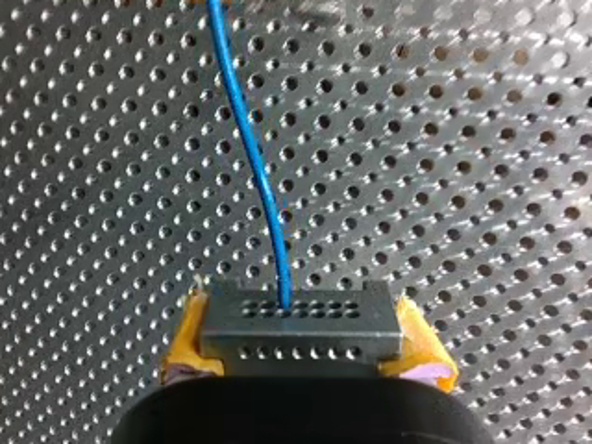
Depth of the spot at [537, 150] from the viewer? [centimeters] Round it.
Depth: 30 centimeters.
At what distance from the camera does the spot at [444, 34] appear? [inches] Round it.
Estimated at 12 inches.
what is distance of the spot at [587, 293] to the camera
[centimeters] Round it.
Close to 32 centimeters.
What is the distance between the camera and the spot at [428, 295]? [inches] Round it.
The camera is 13 inches from the spot at [428, 295].
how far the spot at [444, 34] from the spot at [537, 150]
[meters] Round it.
Roughly 0.08 meters.
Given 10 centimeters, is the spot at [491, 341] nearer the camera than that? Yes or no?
no
